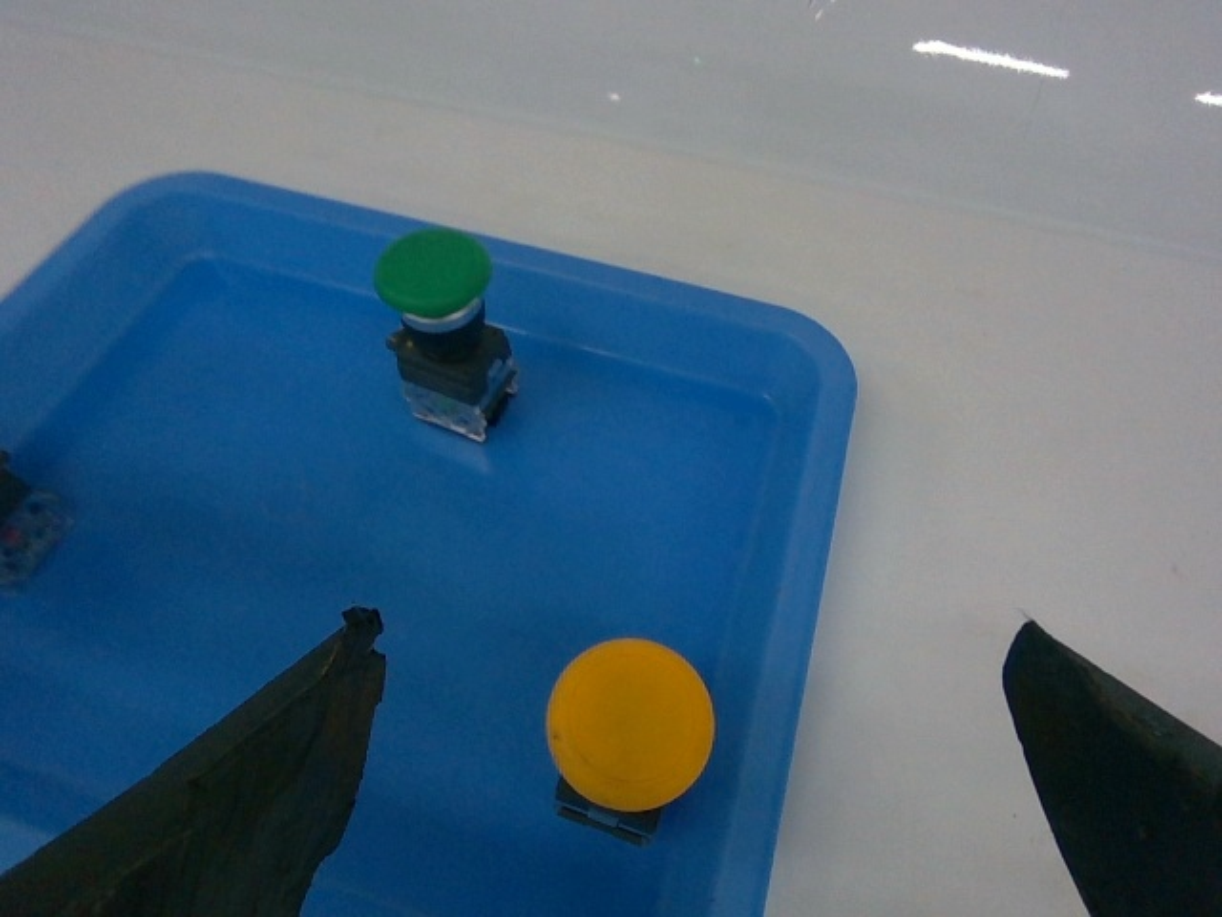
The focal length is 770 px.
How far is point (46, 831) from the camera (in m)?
0.223
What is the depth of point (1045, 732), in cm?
9.3
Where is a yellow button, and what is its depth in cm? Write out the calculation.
Position in the image: (631, 707)
Edges: (630, 639), (630, 810)
Size in the image = 810 − 639 = 171 px
True size ≈ 3.8 cm
Distance from the camera = focal length × true size / size in the image = 770 × 3.8 / 171 = 17.1 cm
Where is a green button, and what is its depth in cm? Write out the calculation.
Position in the image: (430, 272)
Edges: (384, 301), (479, 244)
Size in the image = √((479 − 384)² + (301 − 244)²) = 111 px
True size ≈ 3.6 cm
Distance from the camera = focal length × true size / size in the image = 770 × 3.6 / 111 = 25.0 cm
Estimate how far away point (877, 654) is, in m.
0.263
